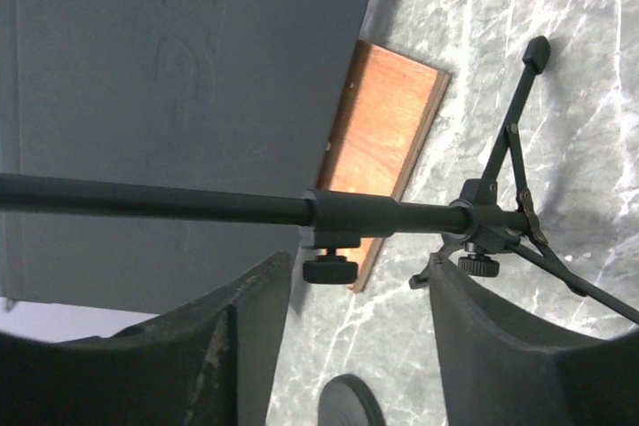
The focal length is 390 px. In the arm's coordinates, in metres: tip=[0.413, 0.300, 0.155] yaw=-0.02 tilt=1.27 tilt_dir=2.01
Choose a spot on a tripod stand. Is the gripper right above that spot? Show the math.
Tripod stand: pixel (339, 217)
Where the gripper would land: (493, 262)
Error right in the image: about 0.002 m
Error up in the image: about 0.015 m
Image right, in the arm's axes = (cos(yaw), sin(yaw)) = (cos(-0.02), sin(-0.02)) = (1.000, -0.020)
Image up, in the arm's axes = (-sin(yaw), cos(yaw)) = (0.020, 1.000)
Move = error right * image right + error up * image up = 0.002 * (1.000, -0.020) + 0.015 * (0.020, 1.000) = (0.002, 0.015) m
Target = tip + move = (0.413, 0.300) + (0.002, 0.015) = (0.415, 0.315) m
Length of the move = sqrt(0.002^2 + 0.015^2) = 0.015 m
Lined up (within 0.02 m)? 0.015 < 0.02, so yes
